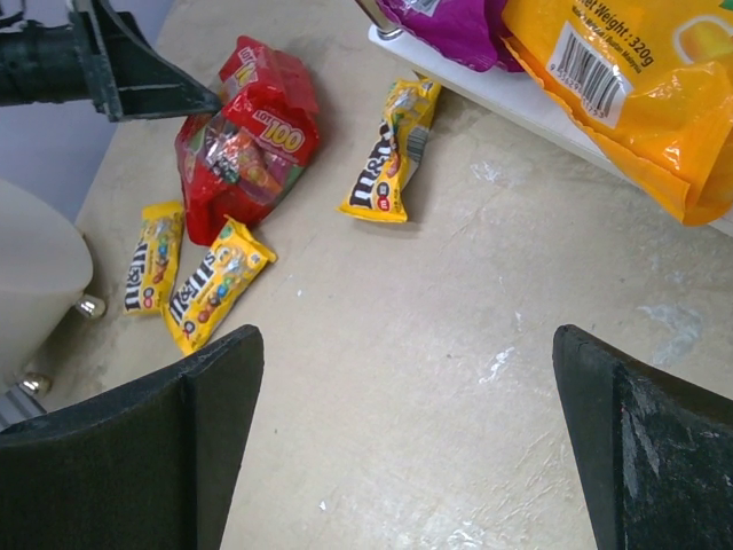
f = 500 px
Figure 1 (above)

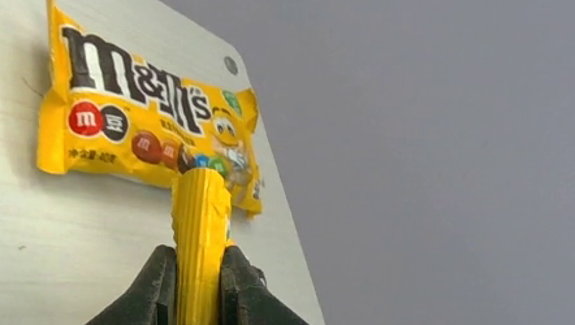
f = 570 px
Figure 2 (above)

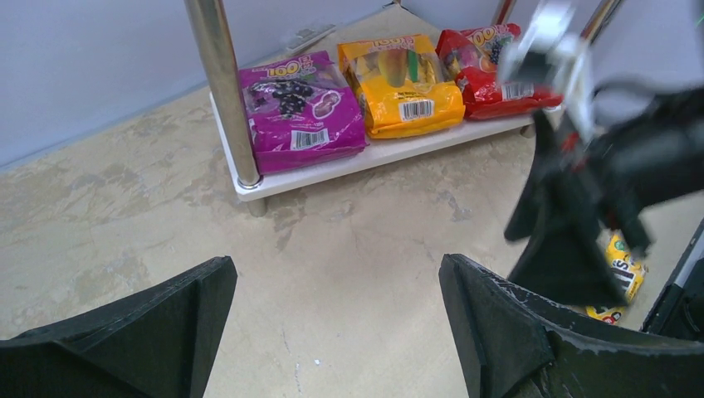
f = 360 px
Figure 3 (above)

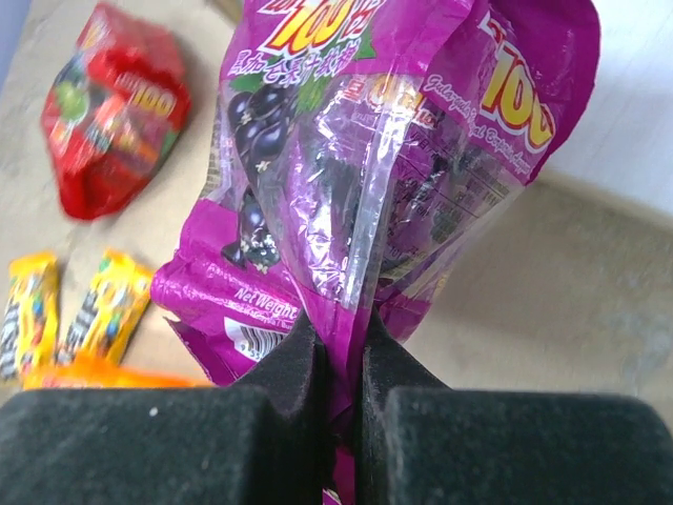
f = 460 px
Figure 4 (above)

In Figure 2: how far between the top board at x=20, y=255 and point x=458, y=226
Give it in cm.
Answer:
36.9
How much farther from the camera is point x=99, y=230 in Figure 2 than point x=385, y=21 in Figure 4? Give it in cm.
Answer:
8.1
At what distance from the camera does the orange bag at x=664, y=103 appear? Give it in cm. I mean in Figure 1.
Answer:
17.0
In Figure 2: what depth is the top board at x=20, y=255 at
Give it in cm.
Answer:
15.1
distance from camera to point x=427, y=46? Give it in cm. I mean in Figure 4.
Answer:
9.2
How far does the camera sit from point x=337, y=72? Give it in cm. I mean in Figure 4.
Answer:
10.9
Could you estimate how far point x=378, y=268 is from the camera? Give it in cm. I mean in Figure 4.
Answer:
9.6
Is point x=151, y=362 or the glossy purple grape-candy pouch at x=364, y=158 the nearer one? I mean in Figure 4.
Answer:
glossy purple grape-candy pouch at x=364, y=158
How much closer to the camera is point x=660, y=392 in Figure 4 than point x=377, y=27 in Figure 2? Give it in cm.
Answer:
26.8
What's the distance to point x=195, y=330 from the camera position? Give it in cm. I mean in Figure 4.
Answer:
18.5
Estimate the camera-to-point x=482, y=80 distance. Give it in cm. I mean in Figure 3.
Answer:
46.9
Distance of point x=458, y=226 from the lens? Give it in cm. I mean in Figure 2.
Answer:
45.7
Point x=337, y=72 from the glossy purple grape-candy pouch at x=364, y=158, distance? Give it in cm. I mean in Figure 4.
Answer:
2.6
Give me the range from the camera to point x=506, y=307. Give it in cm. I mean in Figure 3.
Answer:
8.9
